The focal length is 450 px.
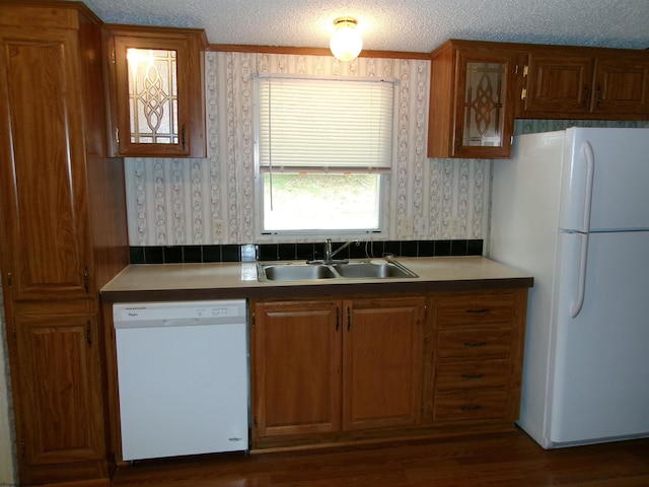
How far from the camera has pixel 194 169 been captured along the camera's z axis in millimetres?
2783

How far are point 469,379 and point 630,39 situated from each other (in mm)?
2148

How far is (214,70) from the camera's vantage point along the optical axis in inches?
107

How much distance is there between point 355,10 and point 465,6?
1.68 feet

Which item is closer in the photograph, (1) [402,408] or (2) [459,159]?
(1) [402,408]

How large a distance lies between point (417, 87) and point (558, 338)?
1.72 m

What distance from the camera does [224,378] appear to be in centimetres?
230

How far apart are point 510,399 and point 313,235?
1.52 metres

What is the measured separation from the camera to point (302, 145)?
2859 millimetres

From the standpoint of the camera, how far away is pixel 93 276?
2105 mm

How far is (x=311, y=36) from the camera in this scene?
8.31ft

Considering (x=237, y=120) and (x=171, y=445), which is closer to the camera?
(x=171, y=445)

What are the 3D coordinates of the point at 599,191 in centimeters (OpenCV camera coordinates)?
(137, -26, 225)

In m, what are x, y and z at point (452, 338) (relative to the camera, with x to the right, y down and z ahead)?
(0.71, 0.52, 2.51)

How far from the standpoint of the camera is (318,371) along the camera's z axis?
2410 mm

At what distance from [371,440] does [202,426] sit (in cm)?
94

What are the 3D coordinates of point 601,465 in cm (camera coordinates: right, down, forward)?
(146, 116, 238)

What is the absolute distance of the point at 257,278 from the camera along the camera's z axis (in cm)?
246

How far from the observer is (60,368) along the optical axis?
7.00 feet

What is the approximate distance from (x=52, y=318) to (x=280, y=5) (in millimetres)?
1790

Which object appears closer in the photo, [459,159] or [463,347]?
[463,347]
